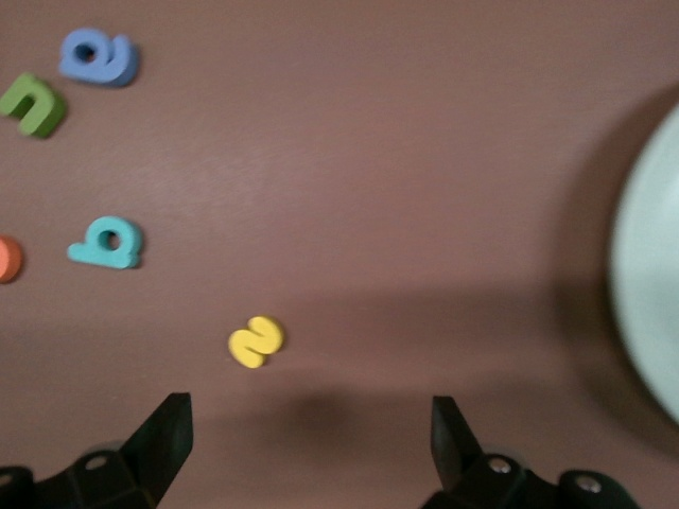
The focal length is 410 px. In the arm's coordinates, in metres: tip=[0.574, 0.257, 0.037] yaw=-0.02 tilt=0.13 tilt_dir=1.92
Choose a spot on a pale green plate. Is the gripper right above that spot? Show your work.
Pale green plate: pixel (644, 255)
Spot straight below the gripper: (324, 374)
Gap right in the image ≈ 0.153 m
Gap up in the image ≈ 0.058 m
Image right, in the arm's axes = (cos(yaw), sin(yaw)) = (cos(-0.02), sin(-0.02)) = (1.000, -0.020)
Image up, in the arm's axes = (-sin(yaw), cos(yaw)) = (0.020, 1.000)
Move = gap right × image right + gap up × image up = 0.153 × (1.000, -0.020) + 0.058 × (0.020, 1.000) = (0.154, 0.055) m
Goal = tip + move = (0.574, 0.257) + (0.154, 0.055) = (0.728, 0.312) m
Length of the move = √(0.154² + 0.055²) = 0.164 m
Lined up (within 0.02 m)? 0.164 ≥ 0.02, so no
